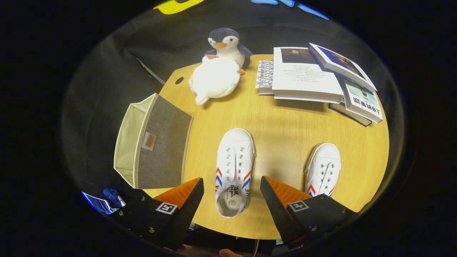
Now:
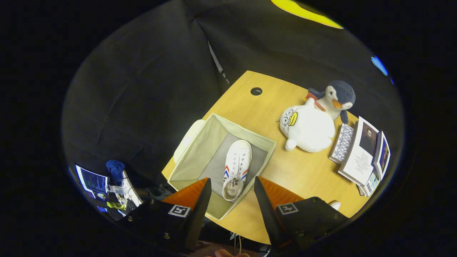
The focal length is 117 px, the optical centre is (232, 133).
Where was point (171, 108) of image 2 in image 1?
hidden
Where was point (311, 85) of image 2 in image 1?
hidden
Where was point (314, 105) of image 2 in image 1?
[208, 58]
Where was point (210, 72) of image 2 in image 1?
[151, 85]
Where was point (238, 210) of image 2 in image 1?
hidden
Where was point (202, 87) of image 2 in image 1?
hidden
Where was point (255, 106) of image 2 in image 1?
[179, 91]
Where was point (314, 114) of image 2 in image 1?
[208, 64]
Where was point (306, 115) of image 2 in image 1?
[200, 68]
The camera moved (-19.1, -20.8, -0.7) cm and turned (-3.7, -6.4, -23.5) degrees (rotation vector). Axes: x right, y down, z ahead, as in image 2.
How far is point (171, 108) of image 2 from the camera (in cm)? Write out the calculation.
In image 1: hidden, so can't triangulate
Depth by eye ~ 77.3 cm
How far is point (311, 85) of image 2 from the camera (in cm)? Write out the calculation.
In image 1: hidden, so can't triangulate
Depth by eye ~ 45.0 cm
